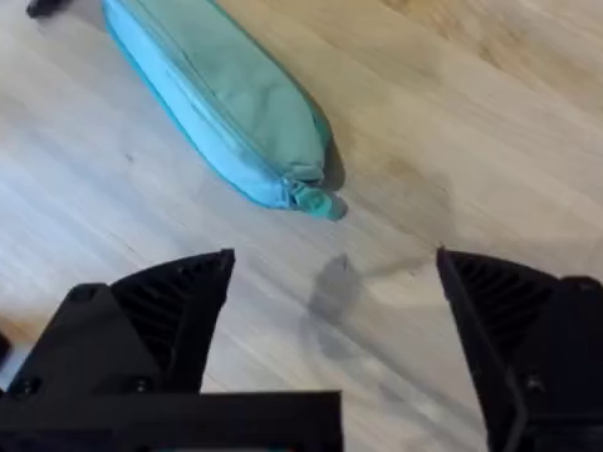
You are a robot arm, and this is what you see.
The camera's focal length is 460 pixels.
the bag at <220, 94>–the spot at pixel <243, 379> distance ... 220 mm
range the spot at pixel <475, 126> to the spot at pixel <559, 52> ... 76 mm
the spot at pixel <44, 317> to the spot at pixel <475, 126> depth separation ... 94 mm
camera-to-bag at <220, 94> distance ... 283 mm
